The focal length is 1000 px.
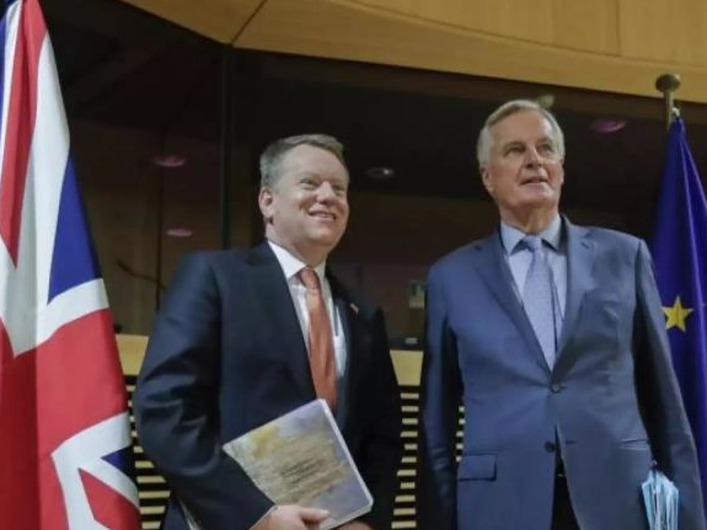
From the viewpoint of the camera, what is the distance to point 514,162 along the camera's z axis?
6.89ft

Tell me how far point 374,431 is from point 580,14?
192 centimetres

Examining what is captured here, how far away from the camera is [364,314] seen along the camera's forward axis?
2.13m

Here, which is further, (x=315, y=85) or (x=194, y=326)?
(x=315, y=85)

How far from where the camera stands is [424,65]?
3533 mm

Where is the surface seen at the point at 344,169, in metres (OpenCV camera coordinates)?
(-0.02, -0.20, 2.09)

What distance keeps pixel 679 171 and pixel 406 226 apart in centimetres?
95

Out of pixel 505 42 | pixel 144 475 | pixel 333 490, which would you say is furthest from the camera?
pixel 505 42

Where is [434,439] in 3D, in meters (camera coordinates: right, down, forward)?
(0.16, 0.35, 2.02)

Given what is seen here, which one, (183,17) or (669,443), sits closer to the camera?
(669,443)

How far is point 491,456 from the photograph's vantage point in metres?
1.91

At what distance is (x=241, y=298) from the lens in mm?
1925

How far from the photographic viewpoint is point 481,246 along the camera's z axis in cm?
215

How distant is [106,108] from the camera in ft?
9.83

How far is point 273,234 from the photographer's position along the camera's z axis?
207 centimetres

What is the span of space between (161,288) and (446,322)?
1248 mm

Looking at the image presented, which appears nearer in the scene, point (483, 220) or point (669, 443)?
point (669, 443)

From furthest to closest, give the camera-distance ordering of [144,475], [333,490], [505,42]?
[505,42]
[144,475]
[333,490]

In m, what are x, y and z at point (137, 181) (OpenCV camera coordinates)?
(-0.65, -0.25, 3.06)

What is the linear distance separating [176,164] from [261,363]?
4.69ft

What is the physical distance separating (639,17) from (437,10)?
0.80m

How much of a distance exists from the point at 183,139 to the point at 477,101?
1098 mm

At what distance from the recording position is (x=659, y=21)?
3.45 m
